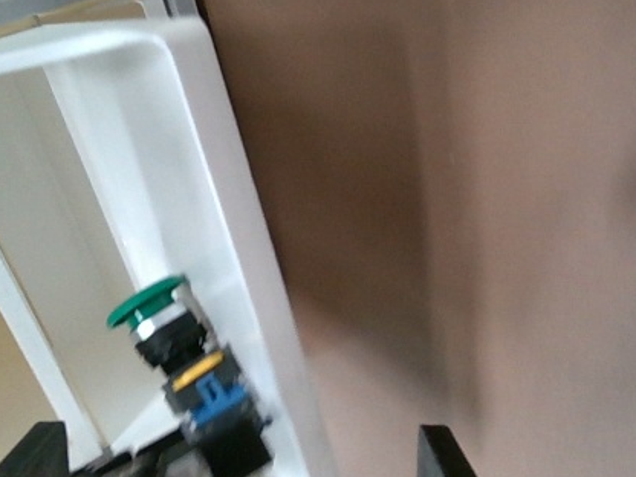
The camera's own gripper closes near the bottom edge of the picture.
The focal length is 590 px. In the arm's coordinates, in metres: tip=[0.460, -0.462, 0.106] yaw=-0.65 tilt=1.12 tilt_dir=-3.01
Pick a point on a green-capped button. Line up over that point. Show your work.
Green-capped button: pixel (150, 298)
Where the gripper would land: (510, 279)
Offset right in the picture ~ -0.099 m
Offset up in the picture ~ -0.037 m
Picture right, in the arm's axes = (cos(yaw), sin(yaw)) = (cos(-0.65), sin(-0.65)) = (0.796, -0.605)
Picture up, in the arm's axes = (-sin(yaw), cos(yaw)) = (0.605, 0.796)
Move = offset right * picture right + offset up * picture up = -0.099 * (0.796, -0.605) + (-0.037) * (0.605, 0.796) = (-0.101, 0.030) m
Goal = tip + move = (0.460, -0.462) + (-0.101, 0.030) = (0.359, -0.432) m
Length of the move = sqrt((-0.101)**2 + 0.030**2) = 0.105 m
Lined up to begin with (within 0.02 m)? 0.105 >= 0.02, so no
